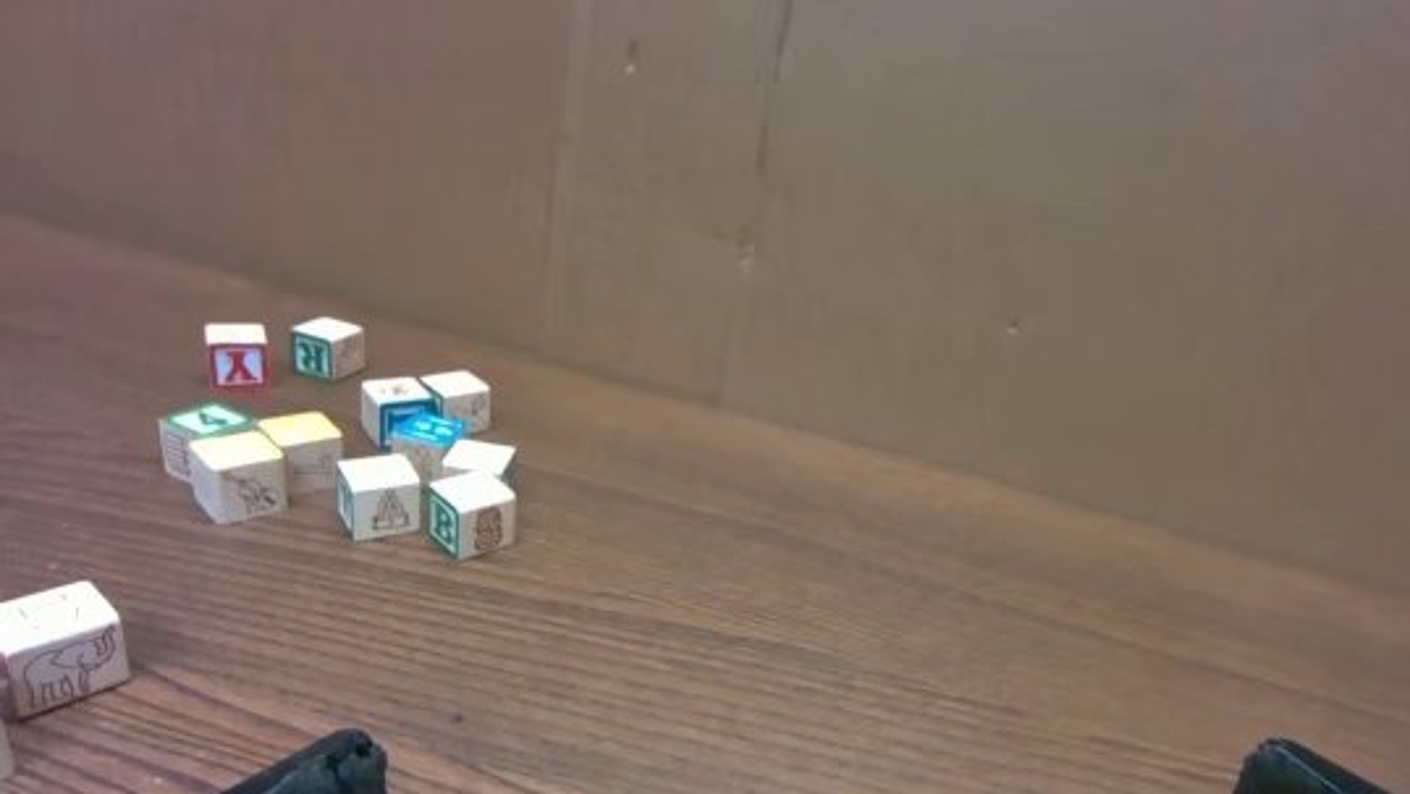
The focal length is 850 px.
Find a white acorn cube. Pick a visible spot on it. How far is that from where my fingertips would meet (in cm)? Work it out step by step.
Where the fingertips would meet: pixel (829, 780), depth: about 9.5 cm
White acorn cube: pixel (61, 627), depth: about 28.3 cm
Forward = object depth - fingertip depth = 28.3 - 9.5 = 18.8 cm
Right of the fingertips: about -25.8 cm
Down from the fingertips: about 1.9 cm
Straight-line distance = sqrt(forward^2 + right^2 + down^2) = sqrt(18.8^2 + (-25.8)^2 + 1.9^2) = 32.0 cm
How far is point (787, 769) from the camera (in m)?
0.338
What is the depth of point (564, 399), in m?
0.601
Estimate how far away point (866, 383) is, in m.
0.618
